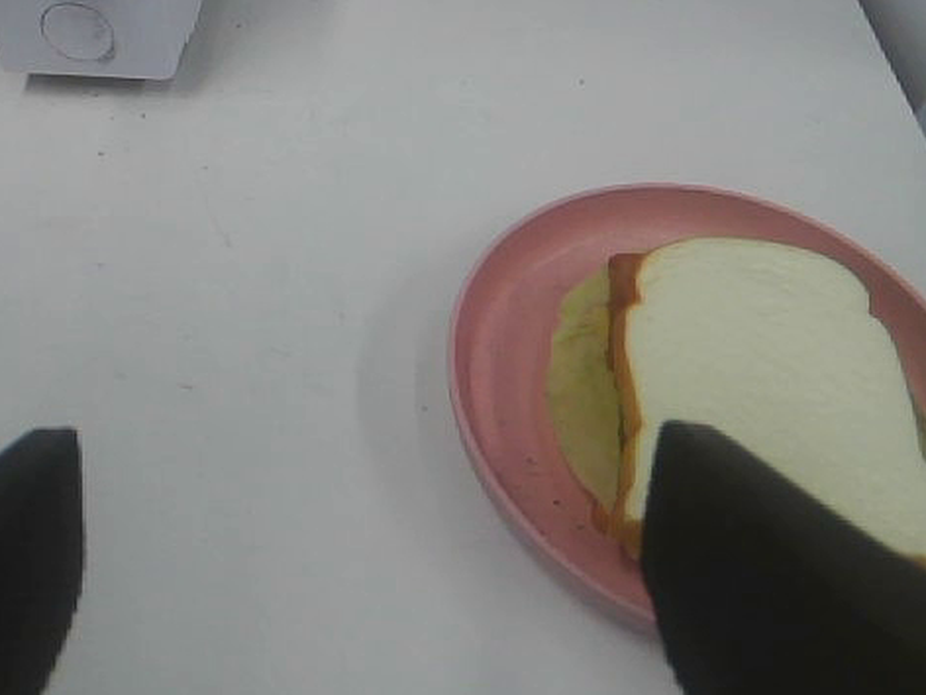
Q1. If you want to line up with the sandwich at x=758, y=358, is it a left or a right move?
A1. For the sandwich at x=758, y=358, it's right.

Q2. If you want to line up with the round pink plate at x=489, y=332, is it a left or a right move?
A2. For the round pink plate at x=489, y=332, it's right.

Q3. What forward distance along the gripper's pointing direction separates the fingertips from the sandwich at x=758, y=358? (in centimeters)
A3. Approx. 21.6 cm.

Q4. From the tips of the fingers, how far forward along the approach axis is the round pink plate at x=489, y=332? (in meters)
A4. It's 0.267 m.

